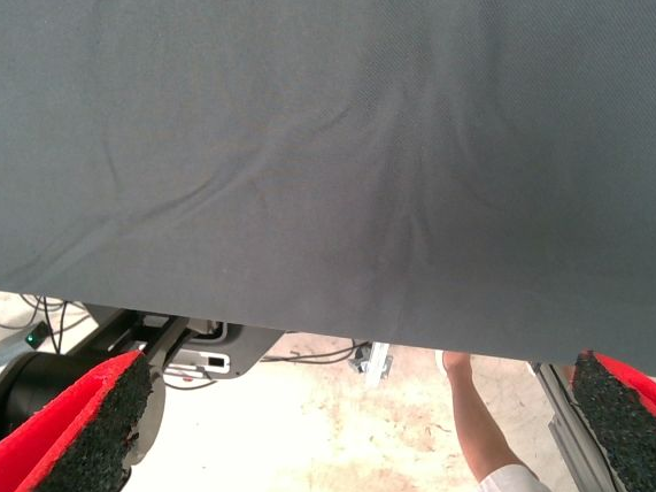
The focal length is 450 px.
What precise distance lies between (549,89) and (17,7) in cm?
23.8

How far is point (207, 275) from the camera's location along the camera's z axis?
0.842 ft

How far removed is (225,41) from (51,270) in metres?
0.168

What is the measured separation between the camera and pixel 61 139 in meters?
0.220

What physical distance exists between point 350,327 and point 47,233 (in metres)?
0.183

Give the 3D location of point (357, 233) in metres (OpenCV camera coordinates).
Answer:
(0.016, -0.006, 0.243)

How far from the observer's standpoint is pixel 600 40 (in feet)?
0.637

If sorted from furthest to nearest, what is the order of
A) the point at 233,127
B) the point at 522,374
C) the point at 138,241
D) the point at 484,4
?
the point at 522,374, the point at 138,241, the point at 233,127, the point at 484,4

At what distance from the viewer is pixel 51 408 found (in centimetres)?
7.2

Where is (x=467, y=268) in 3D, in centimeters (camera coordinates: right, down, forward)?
(7.8, 1.3, 25.1)

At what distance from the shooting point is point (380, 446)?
1.356 metres

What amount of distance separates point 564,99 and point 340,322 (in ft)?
0.545

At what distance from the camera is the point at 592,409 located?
0.089 m

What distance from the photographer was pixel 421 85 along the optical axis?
0.205m

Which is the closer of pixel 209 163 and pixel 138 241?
pixel 209 163

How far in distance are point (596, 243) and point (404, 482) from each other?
142.8 cm

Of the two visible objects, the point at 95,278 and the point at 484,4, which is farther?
the point at 95,278

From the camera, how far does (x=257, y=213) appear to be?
0.238 metres

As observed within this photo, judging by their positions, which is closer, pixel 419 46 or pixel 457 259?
pixel 419 46

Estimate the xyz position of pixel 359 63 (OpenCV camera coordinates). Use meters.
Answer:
(0.014, -0.082, 0.201)

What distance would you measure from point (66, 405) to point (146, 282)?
0.196m

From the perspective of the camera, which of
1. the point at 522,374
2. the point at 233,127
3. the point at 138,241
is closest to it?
the point at 233,127

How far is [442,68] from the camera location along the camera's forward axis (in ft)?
0.661
